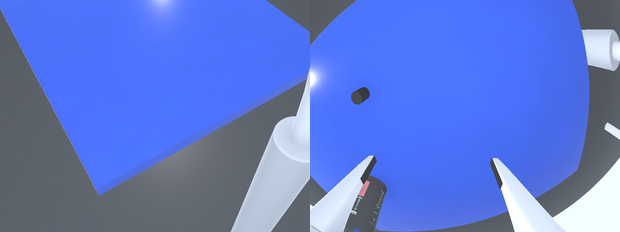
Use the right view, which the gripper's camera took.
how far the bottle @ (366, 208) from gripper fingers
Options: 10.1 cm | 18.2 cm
18.2 cm
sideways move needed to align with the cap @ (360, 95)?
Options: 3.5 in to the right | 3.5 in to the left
3.5 in to the left
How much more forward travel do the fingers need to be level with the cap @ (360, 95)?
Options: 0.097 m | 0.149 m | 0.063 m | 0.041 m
0.063 m
